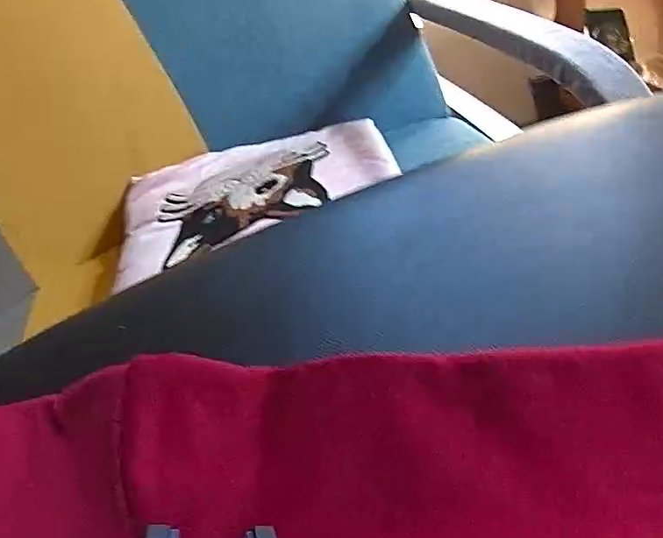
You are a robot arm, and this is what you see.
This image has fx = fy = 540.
The distance between the camera and point (x=339, y=10) comes out to 73.8 centimeters.
The distance between the lens and point (x=595, y=523) is 14.3 centimeters.
The real-world distance between point (x=339, y=10) and point (x=10, y=258) is approximately 67.5 centimeters.
When point (x=437, y=418) and point (x=168, y=276) are compared by camera distance, the farther is point (x=168, y=276).
